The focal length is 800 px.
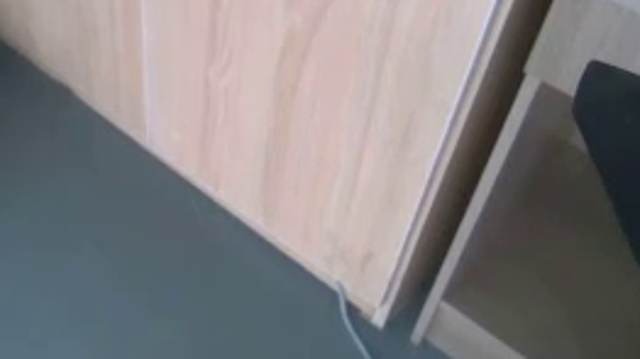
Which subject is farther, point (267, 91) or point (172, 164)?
point (172, 164)

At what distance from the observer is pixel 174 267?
3.882 ft

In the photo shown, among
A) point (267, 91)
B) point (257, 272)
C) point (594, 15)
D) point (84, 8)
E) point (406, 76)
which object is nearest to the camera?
point (594, 15)

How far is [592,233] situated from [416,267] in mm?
280

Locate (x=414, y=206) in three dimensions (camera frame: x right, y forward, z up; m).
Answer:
(0.105, 0.953, -0.031)

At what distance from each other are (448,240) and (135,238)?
0.453 m

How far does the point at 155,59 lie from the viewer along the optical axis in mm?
1074

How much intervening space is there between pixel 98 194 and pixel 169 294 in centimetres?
20.5

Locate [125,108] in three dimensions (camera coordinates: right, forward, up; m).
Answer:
(-0.293, 1.193, 0.105)

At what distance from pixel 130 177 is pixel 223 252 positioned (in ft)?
0.649

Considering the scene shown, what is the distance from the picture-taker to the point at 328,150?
97.7cm

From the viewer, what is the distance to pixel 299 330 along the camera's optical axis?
1.158 metres

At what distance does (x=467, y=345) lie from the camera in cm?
113.7

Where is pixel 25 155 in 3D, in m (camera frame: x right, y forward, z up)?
(-0.475, 1.252, 0.036)

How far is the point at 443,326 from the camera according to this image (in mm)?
1142

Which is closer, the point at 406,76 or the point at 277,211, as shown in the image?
the point at 406,76

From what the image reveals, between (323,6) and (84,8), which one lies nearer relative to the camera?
(323,6)

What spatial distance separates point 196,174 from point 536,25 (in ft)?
1.850

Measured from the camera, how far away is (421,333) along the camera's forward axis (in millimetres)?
1161

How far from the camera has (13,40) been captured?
128.1 centimetres

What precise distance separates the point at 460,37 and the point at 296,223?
419mm

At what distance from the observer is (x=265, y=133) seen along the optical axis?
102.7 cm

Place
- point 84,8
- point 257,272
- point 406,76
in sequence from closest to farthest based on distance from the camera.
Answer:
point 406,76 → point 84,8 → point 257,272
